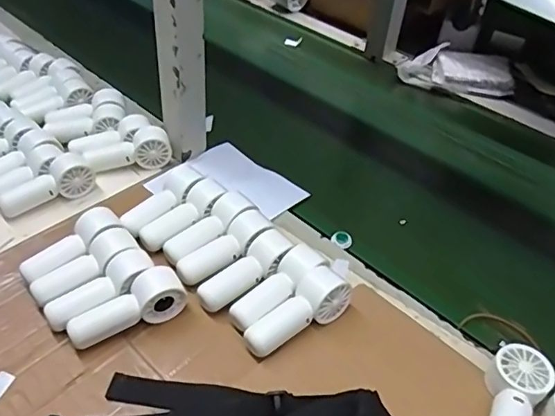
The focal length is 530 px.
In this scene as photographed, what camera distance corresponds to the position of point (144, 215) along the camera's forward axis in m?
0.584

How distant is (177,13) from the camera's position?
1.899 ft

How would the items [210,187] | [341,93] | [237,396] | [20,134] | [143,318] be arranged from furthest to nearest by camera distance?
[341,93]
[20,134]
[210,187]
[143,318]
[237,396]

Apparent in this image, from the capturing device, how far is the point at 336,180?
1126mm

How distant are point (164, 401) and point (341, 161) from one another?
74.7 cm

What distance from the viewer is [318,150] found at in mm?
1122

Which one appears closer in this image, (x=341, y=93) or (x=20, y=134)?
(x=20, y=134)

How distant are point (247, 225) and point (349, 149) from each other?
0.582m

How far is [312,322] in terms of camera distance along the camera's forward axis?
1.663 ft

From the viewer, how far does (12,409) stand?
437 mm

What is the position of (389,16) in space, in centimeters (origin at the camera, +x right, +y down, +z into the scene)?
(18.6, -32.0, 91.2)

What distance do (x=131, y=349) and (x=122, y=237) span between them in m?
0.113

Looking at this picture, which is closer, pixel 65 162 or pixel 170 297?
pixel 170 297

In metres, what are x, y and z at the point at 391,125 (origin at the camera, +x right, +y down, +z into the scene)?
(0.205, -0.149, 0.989)

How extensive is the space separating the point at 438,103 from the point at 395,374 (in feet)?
1.850

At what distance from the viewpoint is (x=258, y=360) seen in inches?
19.09

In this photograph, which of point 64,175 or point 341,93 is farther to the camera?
point 341,93

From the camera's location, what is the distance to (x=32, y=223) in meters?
0.596

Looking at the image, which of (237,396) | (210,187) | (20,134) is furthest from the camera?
(20,134)

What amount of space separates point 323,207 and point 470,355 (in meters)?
0.652

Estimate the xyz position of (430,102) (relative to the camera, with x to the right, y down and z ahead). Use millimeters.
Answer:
(259, -179, 931)

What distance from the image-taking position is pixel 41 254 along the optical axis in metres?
0.531

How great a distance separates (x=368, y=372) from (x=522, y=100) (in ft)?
1.891
